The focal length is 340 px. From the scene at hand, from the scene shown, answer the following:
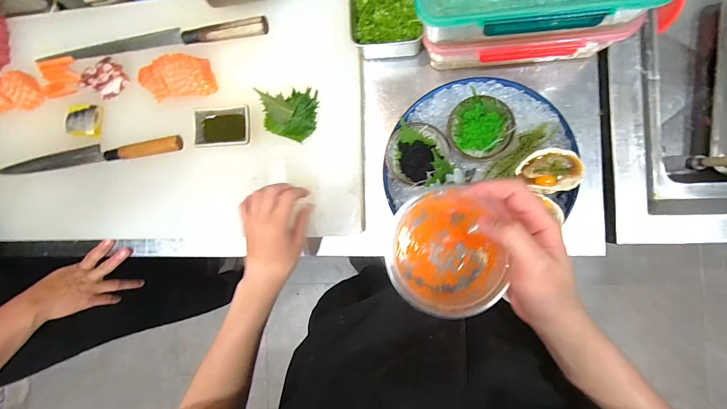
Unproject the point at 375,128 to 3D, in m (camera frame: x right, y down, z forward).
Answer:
(0.019, -0.119, 0.532)

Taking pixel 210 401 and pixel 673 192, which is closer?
pixel 210 401

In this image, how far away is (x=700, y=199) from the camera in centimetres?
46.2

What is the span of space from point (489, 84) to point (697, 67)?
24.33 inches

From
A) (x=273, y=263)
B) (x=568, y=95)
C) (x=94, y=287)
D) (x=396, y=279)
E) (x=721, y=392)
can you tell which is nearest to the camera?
(x=396, y=279)

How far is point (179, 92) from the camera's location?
53.2cm

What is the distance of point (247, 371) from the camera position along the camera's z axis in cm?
39.6

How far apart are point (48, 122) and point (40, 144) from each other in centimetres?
4.8

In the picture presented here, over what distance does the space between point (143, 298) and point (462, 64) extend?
2.900 ft

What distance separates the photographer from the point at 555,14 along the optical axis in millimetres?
343

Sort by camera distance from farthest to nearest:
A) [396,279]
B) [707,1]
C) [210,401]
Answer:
[707,1], [210,401], [396,279]

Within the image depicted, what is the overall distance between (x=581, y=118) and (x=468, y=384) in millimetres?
416

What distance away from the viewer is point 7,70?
587 mm

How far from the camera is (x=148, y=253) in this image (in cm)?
58.7

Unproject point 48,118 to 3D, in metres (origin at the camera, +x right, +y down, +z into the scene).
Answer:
(-0.540, -0.148, 0.586)

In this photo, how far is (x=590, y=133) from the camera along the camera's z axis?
48.2cm

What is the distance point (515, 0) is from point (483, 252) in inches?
10.05

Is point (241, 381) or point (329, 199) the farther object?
point (329, 199)

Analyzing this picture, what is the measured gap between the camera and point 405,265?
0.325m

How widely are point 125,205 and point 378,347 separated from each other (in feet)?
1.997

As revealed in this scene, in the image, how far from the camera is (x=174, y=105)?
1.782 ft

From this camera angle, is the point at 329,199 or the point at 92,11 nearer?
the point at 329,199

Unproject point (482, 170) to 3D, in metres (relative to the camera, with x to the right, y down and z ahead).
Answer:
(0.147, -0.043, 0.423)
